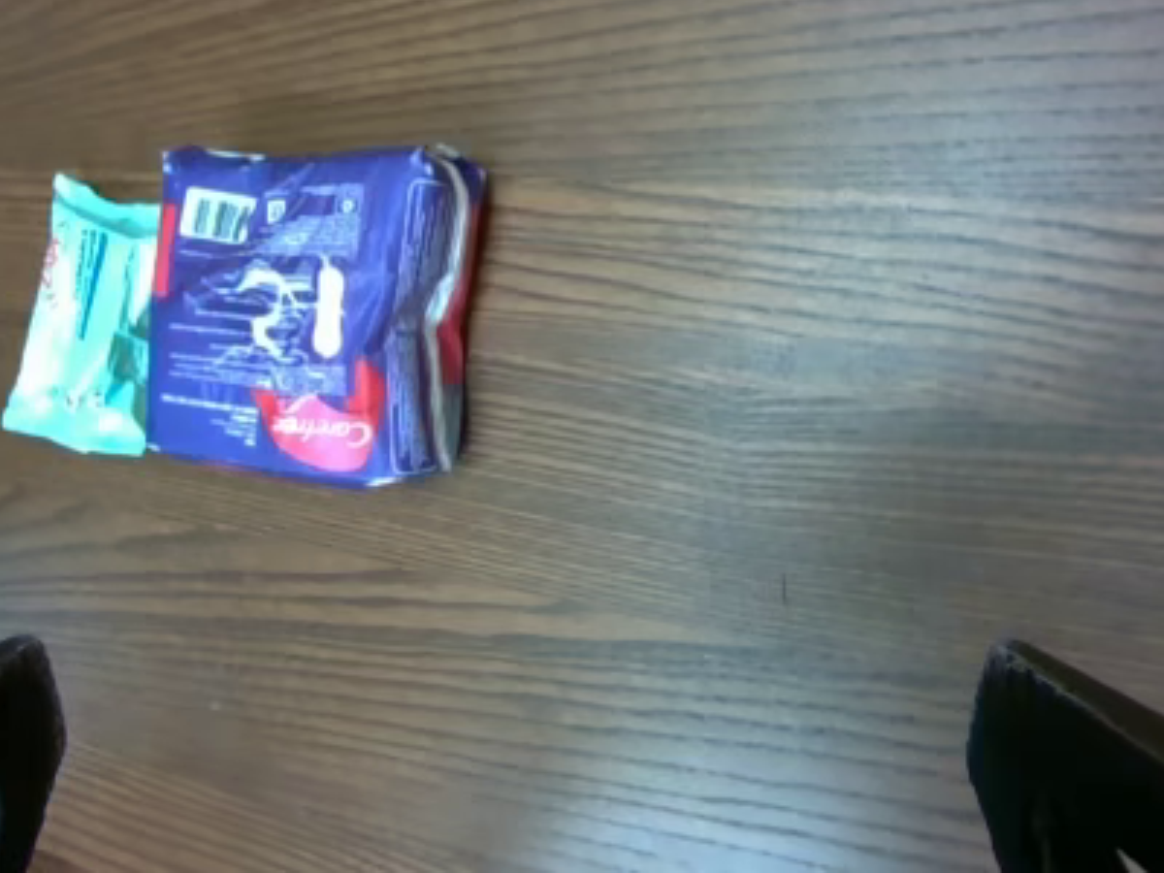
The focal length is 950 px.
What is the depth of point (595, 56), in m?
0.365
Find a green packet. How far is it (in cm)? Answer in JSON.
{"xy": [74, 403], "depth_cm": 42.9}
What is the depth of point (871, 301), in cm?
32.6
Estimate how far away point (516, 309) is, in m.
0.377
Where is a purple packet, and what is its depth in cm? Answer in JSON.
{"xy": [315, 251], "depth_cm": 34.7}
